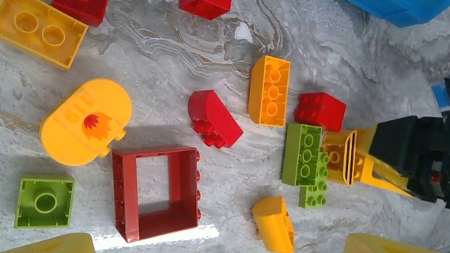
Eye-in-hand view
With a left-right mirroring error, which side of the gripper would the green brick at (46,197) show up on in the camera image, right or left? right
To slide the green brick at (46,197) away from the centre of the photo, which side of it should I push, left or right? right
